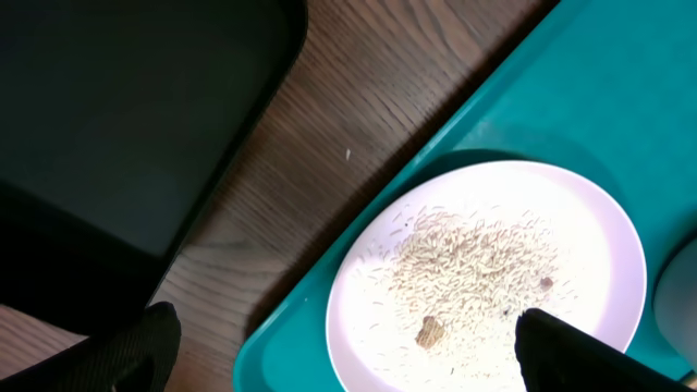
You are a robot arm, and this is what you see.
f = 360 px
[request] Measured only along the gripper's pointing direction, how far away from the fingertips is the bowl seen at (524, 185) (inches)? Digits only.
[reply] 4.2
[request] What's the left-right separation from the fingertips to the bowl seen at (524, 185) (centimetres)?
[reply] 9.6 right
